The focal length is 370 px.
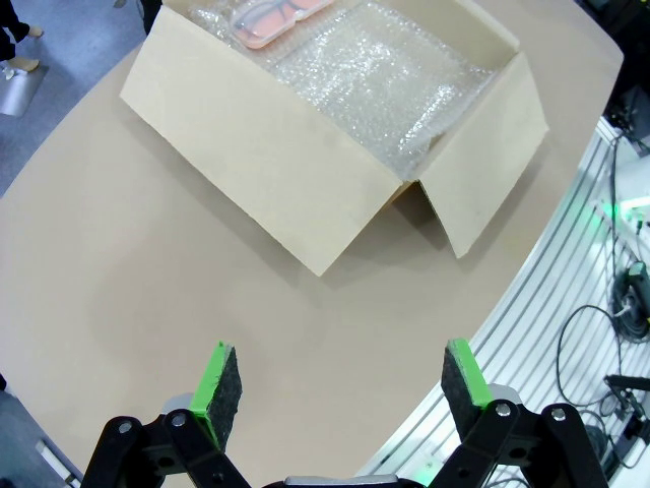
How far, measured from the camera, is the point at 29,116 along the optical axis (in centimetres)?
121.9

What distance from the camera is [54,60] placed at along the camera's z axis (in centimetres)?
127.2

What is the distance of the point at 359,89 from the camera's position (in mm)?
426

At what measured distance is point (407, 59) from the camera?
441 mm

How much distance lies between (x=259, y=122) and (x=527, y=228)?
0.358 m

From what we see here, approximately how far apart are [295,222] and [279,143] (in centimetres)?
7.8

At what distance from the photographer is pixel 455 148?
32.5cm

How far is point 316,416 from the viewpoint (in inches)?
15.00

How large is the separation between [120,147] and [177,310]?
0.217 metres

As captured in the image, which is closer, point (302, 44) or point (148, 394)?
point (148, 394)

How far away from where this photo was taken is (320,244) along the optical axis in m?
0.363

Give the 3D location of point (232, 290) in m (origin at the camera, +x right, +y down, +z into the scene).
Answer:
(-0.101, 0.044, 0.392)

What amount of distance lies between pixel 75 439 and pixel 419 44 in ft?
2.286

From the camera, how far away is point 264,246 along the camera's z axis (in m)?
0.402

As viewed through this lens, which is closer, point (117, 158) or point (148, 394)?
point (148, 394)

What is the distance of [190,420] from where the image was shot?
9.7cm

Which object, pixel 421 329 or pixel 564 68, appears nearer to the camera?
pixel 421 329

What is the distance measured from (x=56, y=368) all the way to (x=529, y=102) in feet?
2.218

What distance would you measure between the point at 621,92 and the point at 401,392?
4.268 feet

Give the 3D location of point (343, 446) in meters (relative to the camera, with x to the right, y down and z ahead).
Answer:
(0.022, 0.224, 0.378)

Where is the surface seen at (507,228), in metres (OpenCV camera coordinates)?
(0.235, -0.027, 0.433)
